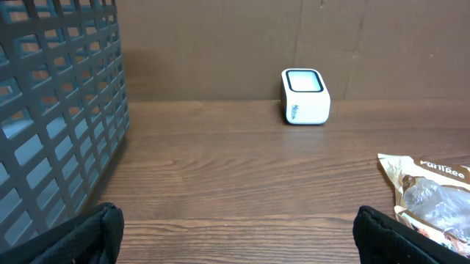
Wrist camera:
Give the depth of the snack bag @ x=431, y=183 relative to the camera.
=> About 293 millimetres
Tell me whether the snack bag is left or right of the end effector.
=> Right
